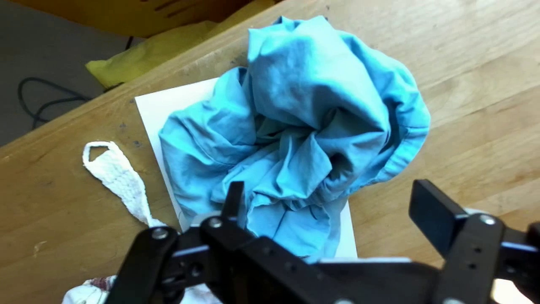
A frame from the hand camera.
Query: At what distance from the camera does the desk at pixel column 476, row 126 appear?
(A) 165.4 cm
(B) 35.8 cm
(C) 76.9 cm
Result: B
Query: the stitched hem at pixel column 400, row 147 or the white crocheted strip at pixel column 122, row 181 nearer to camera
(A) the white crocheted strip
(B) the stitched hem
Result: B
Query: Give me the range from the camera to pixel column 420, row 237.
(A) 190.9 cm
(B) 40.4 cm
(C) 113.7 cm
(D) 67.8 cm
Result: B
Query: 60 cm: is pixel column 445, row 147 farther than that from the camera?
(A) Yes
(B) No
Result: B
